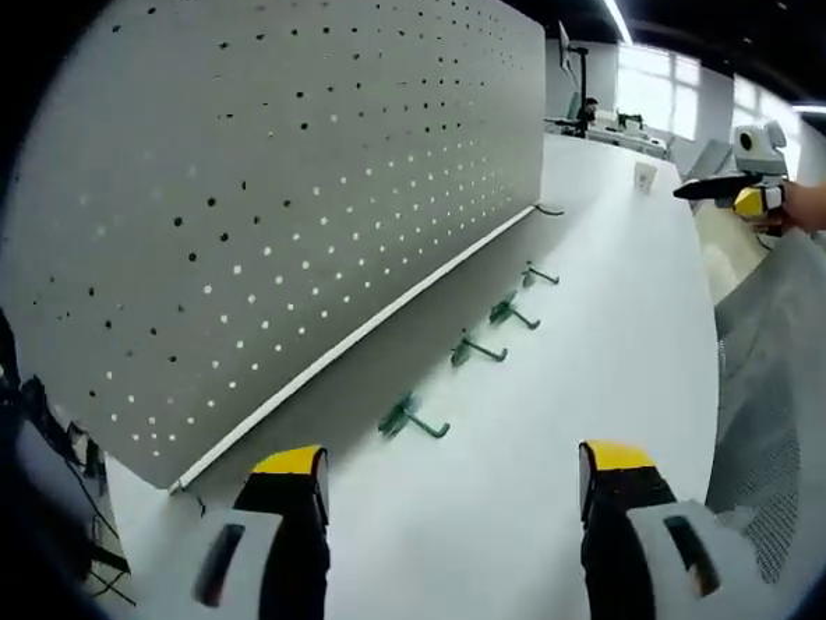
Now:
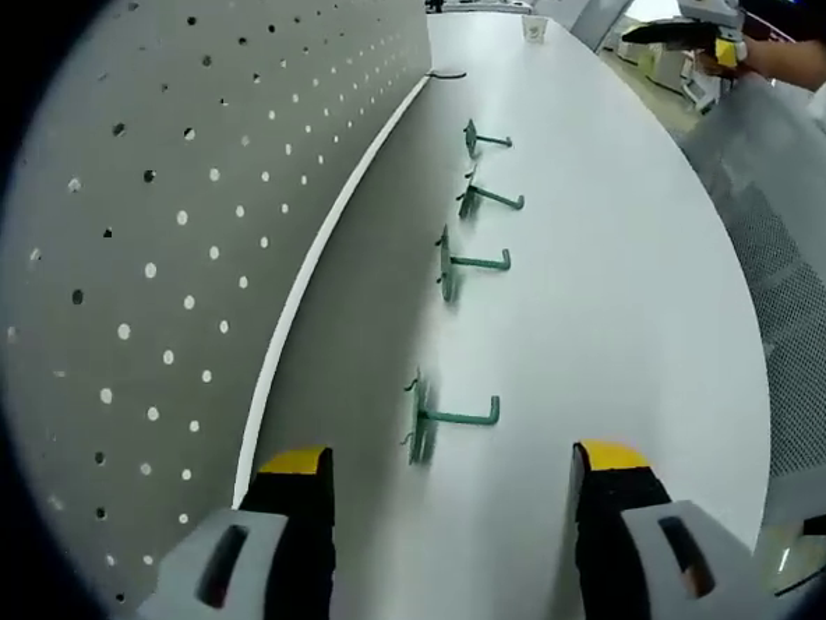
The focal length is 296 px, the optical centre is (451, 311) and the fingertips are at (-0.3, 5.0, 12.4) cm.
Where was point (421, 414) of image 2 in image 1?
[401, 409]
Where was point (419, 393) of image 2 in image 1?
[407, 401]
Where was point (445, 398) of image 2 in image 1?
[420, 412]
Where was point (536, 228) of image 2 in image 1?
[544, 343]
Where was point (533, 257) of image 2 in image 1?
[530, 359]
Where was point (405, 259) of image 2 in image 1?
[435, 336]
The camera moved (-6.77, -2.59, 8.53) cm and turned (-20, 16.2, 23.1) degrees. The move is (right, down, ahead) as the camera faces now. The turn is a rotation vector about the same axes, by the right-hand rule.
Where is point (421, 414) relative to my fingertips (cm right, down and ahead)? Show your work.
Same point in image 1: (401, 409)
Lens distortion: small
Without the rotation = (401, 409) rotated by (20, -16.2, -23.1) degrees = (340, 336)
Disparity in x = 340 − 421 = -81 px
Pixels from centre = 340 − 451 = -111 px
Depth = (focal length × move right − pixels from centre × move ahead) ÷ disparity = (296 × (-6.77) − (-111) × 8.53) ÷ (-81) = (-2003.92 − (-946.83)) ÷ (-81) = -1057.09 ÷ (-81) = 13.1 cm
Right of the camera ≈ -1.4 cm
Down from the camera ≈ 4.7 cm
Offset = (right, down, depth) − fingertips = (-1.4, 4.7, 13.1) − (-0.3, 5.0, 12.4) = (-1.1, -0.3, 0.7) cm
Between the fingers? maybe
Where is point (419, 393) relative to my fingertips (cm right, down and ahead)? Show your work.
Same point in image 1: (407, 401)
Lens distortion: small
Without the rotation = (407, 401) rotated by (20, -16.2, -23.1) degrees = (342, 327)
Disparity in x = 342 − 419 = -77 px
Pixels from centre = 342 − 451 = -109 px
Depth = (focal length × move right − pixels from centre × move ahead) ÷ disparity = (296 × (-6.77) − (-109) × 8.53) ÷ (-77) = (-2003.92 − (-929.77)) ÷ (-77) = -1074.15 ÷ (-77) = 14.0 cm
Right of the camera ≈ -1.6 cm
Down from the camera ≈ 4.0 cm
Offset = (right, down, depth) − fingertips = (-1.6, 4.0, 14.0) − (-0.3, 5.0, 12.4) = (-1.3, -1.0, 1.6) cm
Between the fingers? maybe
